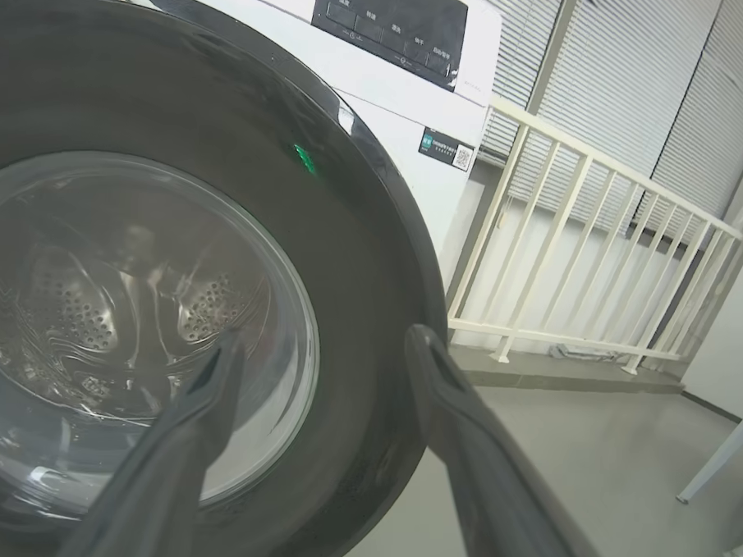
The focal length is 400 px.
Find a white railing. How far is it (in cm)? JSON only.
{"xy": [603, 317], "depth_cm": 223.2}
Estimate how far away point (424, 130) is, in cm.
39.7
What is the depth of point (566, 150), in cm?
165.3
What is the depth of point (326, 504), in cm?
36.3
